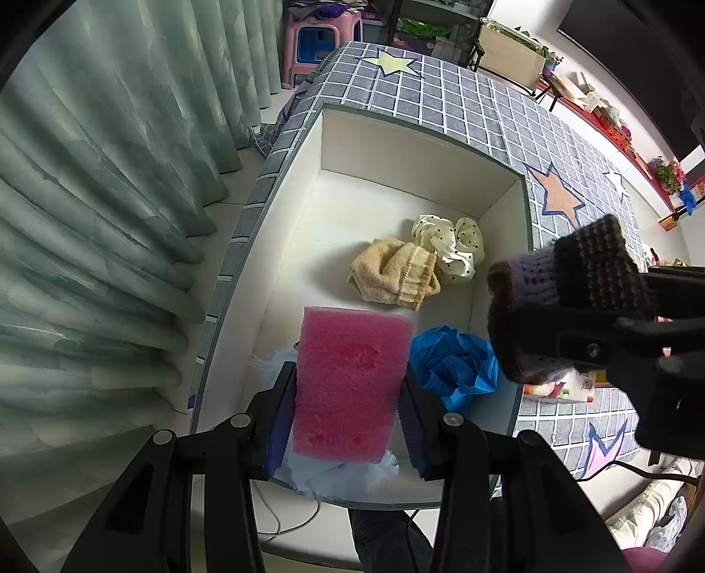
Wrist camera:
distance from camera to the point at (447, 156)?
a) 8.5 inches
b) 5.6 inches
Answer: a
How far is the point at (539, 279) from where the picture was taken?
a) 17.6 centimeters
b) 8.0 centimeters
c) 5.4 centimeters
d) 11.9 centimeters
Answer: b
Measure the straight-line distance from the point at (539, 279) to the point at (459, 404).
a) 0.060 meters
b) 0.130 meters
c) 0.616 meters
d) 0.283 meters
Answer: b
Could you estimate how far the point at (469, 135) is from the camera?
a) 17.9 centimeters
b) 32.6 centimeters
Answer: b
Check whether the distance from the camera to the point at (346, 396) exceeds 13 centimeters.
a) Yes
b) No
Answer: b
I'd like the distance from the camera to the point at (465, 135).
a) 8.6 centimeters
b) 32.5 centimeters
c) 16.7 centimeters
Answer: b
